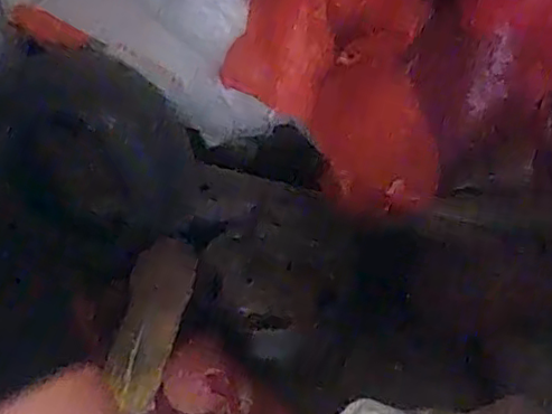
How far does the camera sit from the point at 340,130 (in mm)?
1465

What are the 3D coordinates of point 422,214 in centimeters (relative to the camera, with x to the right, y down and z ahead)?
(31.5, 1.6, 149.4)

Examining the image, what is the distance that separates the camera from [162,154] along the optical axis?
1.66m

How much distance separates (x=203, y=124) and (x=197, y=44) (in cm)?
18.4

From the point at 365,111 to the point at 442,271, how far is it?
1.269 feet

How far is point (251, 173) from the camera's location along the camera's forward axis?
1615 millimetres

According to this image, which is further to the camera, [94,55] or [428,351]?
[94,55]

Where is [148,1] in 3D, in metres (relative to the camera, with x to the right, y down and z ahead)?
(-0.292, -0.470, 1.612)

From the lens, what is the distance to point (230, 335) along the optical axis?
1.40 m

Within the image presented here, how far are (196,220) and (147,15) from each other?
492 millimetres

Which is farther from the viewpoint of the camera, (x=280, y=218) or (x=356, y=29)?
(x=280, y=218)

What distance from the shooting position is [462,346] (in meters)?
1.44

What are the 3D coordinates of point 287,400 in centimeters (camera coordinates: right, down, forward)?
(2.1, 35.7, 131.4)

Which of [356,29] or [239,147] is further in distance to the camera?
[239,147]

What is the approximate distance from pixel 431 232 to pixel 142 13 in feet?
2.71

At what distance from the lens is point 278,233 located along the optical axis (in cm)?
156.1

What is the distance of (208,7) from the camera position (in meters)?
1.55

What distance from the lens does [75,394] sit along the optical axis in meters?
0.31

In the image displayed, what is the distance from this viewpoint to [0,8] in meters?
1.70

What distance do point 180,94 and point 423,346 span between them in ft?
2.59

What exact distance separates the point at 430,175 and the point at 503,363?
424mm
